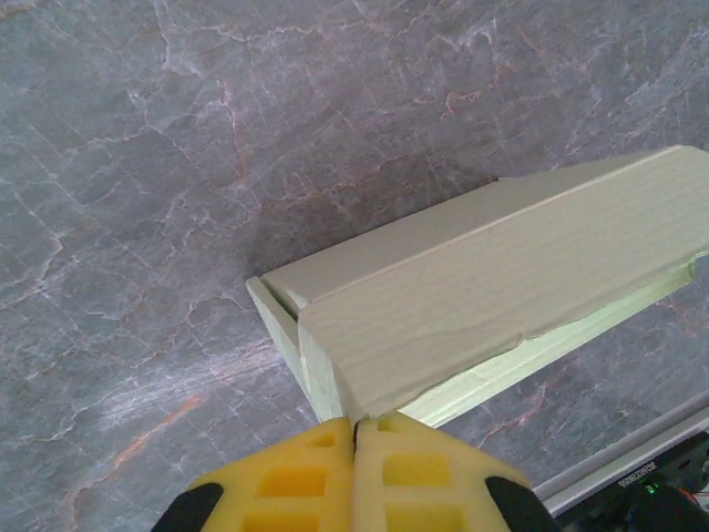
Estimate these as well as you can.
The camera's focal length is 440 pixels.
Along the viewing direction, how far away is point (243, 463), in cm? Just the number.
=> 7
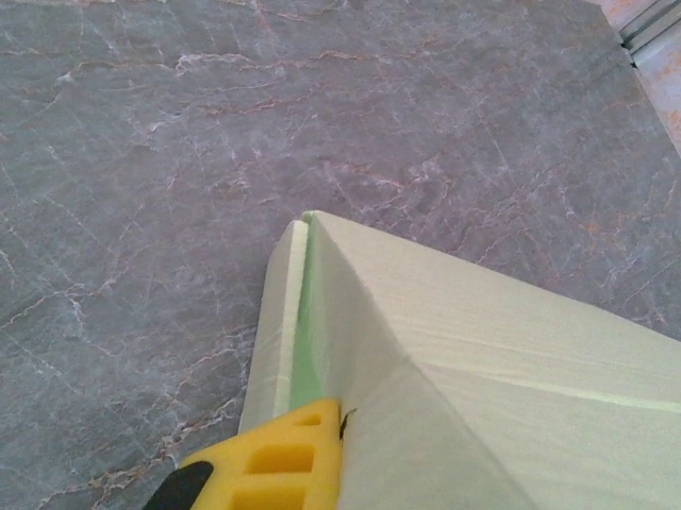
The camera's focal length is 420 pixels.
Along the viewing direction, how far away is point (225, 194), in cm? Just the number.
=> 18
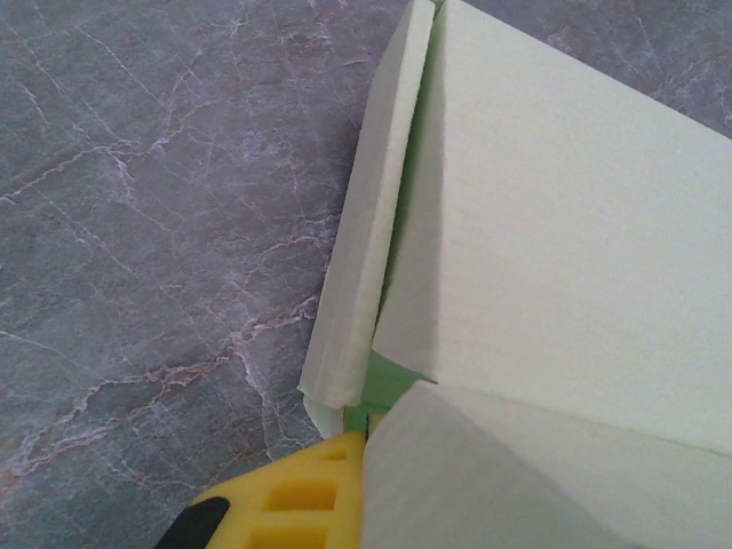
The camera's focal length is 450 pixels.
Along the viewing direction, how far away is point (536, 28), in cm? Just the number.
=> 20
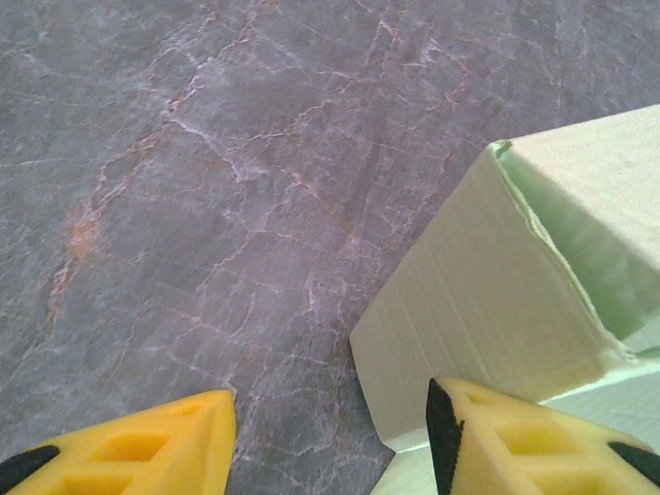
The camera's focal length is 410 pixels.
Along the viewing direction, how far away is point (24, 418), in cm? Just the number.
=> 12
